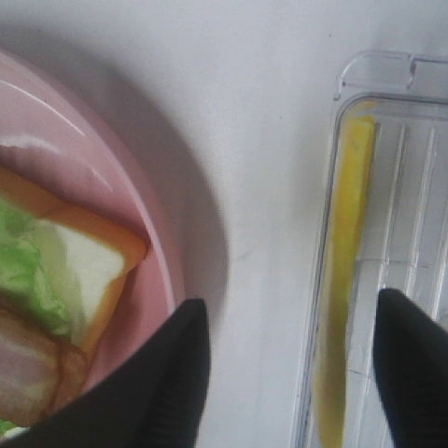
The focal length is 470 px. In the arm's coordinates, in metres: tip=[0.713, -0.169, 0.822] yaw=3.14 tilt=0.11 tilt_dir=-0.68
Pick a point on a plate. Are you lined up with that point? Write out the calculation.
Plate: pixel (43, 133)
Going straight down, the gripper lands at: (294, 230)
Error right in the image ≈ -0.099 m
Error up in the image ≈ 0.038 m
Image right, in the arm's axes = (cos(yaw), sin(yaw)) = (cos(3.14), sin(3.14)) = (-1.000, 0.002)
Image up, in the arm's axes = (-sin(yaw), cos(yaw)) = (-0.002, -1.000)
Move = error right × image right + error up × image up = -0.099 × (-1.000, 0.002) + 0.038 × (-0.002, -1.000) = (0.099, -0.038) m
New position = tip + move = (0.713, -0.169) + (0.099, -0.038) = (0.812, -0.207) m
Length of the move = √(0.099² + (-0.038)²) = 0.106 m
Lined up (within 0.02 m)? 0.106 ≥ 0.02, so no
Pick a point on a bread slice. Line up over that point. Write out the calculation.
Bread slice: pixel (89, 252)
Going straight down, the gripper lands at: (294, 230)
Error right in the image ≈ -0.076 m
Error up in the image ≈ -0.003 m
Image right, in the arm's axes = (cos(yaw), sin(yaw)) = (cos(3.14), sin(3.14)) = (-1.000, 0.002)
Image up, in the arm's axes = (-sin(yaw), cos(yaw)) = (-0.002, -1.000)
Move = error right × image right + error up × image up = -0.076 × (-1.000, 0.002) + (-0.003) × (-0.002, -1.000) = (0.076, 0.003) m
New position = tip + move = (0.713, -0.169) + (0.076, 0.003) = (0.789, -0.166) m
Length of the move = √(0.076² + 0.003²) = 0.076 m
Lined up to begin with (within 0.02 m)? 0.076 ≥ 0.02, so no
